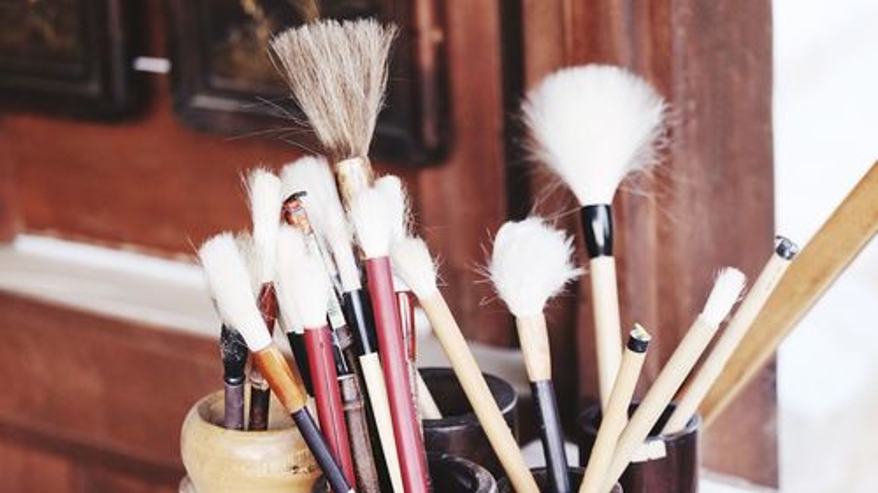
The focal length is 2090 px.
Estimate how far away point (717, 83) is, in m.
1.335
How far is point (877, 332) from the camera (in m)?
1.317
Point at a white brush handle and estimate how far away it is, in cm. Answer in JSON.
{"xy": [726, 344], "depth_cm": 107.5}
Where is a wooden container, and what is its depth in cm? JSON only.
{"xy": [244, 453], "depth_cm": 108.6}
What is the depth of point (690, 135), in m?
1.332
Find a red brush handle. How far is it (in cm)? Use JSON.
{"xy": [329, 397], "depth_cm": 105.8}
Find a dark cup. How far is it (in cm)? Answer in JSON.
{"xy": [448, 476], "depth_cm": 108.6}
